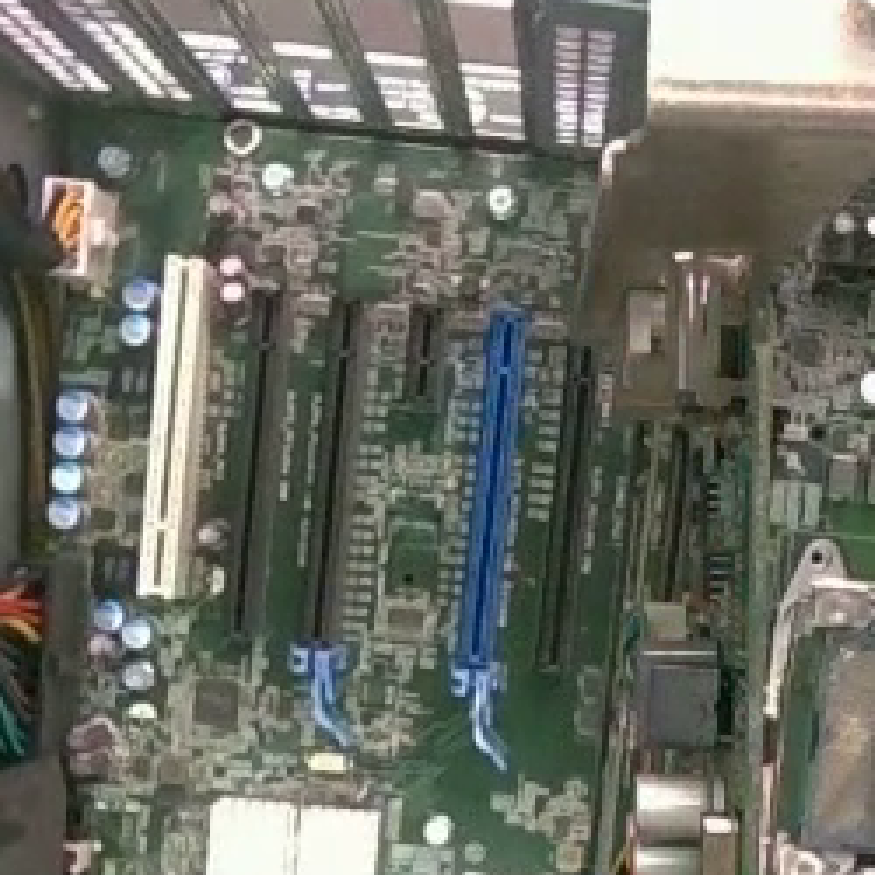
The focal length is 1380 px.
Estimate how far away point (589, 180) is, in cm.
35.8
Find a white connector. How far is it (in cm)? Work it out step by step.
Pixel: (187, 281)
Opposite edges: (162, 598), (192, 260)
Span in the image = √((192 − 162)² + (598 − 260)²) = 339 px
Physical span ≈ 8.5 cm
Depth = focal length × physical span / span in the image = 1380 × 8.5 / 339 = 34.6 cm
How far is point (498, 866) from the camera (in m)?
0.37
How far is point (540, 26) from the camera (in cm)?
26.5
